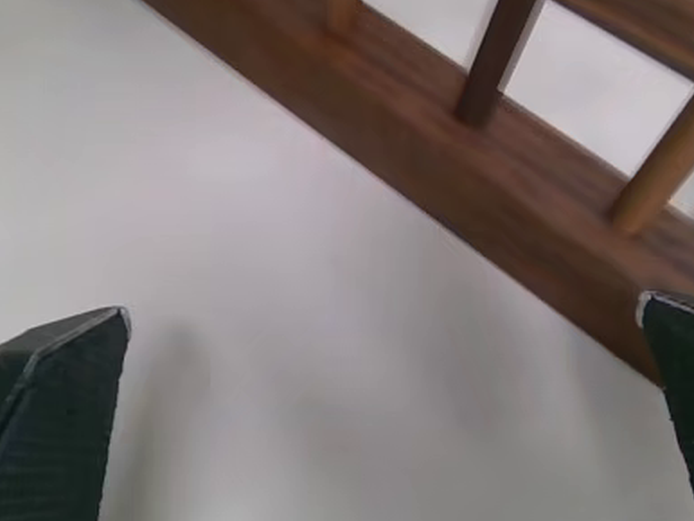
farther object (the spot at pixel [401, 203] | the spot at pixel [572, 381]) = spot at pixel [401, 203]
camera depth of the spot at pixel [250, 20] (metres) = 0.16
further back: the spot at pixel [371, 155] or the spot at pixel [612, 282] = spot at pixel [371, 155]
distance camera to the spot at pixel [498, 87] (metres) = 0.14
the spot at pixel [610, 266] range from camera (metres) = 0.13
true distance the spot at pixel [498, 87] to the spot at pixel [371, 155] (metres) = 0.03
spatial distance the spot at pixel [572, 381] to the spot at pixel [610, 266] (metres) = 0.02
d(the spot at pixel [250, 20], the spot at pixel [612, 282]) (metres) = 0.09
